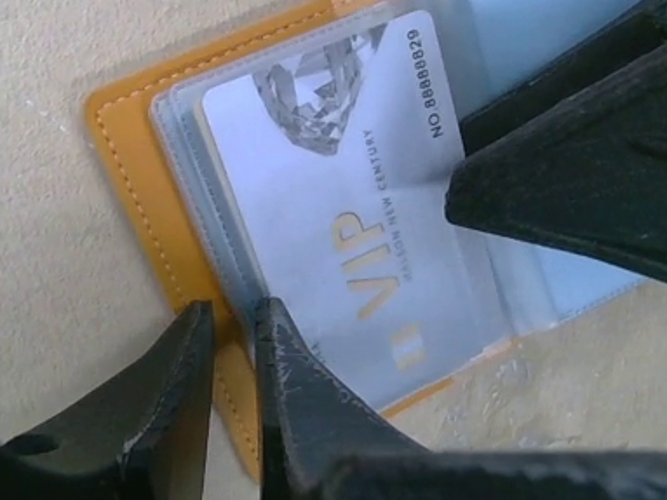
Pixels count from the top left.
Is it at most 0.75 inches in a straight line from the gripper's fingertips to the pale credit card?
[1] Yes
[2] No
[2] No
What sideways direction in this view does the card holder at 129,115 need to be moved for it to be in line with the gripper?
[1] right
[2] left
[1] right
